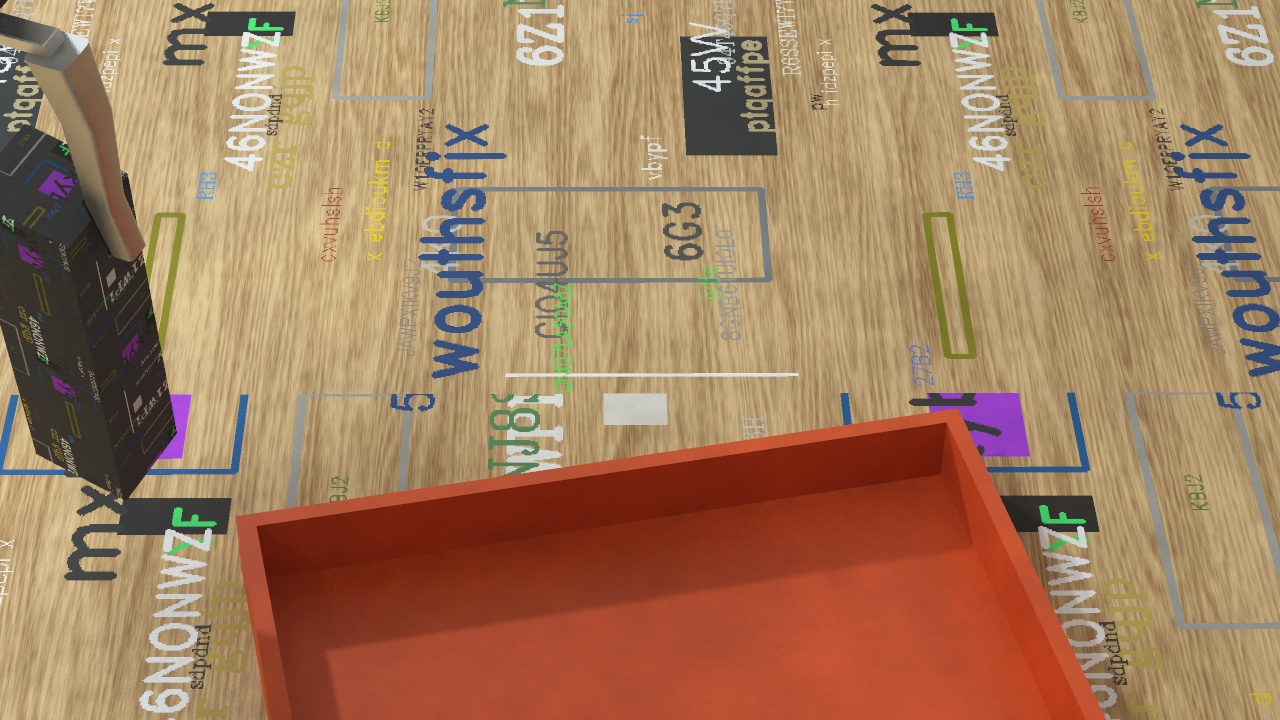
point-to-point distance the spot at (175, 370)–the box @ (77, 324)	27.8 cm
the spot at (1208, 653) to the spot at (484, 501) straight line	30.6 cm
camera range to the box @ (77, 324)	99.5 cm
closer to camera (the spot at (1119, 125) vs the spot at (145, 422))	The spot at (145, 422)
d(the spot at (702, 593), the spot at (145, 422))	24.4 cm
